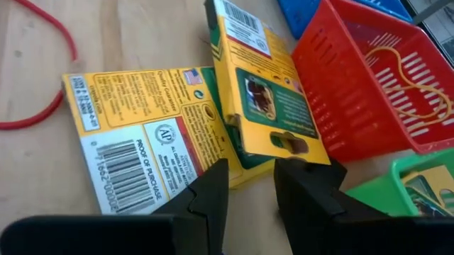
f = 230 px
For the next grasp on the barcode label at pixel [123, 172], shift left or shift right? left
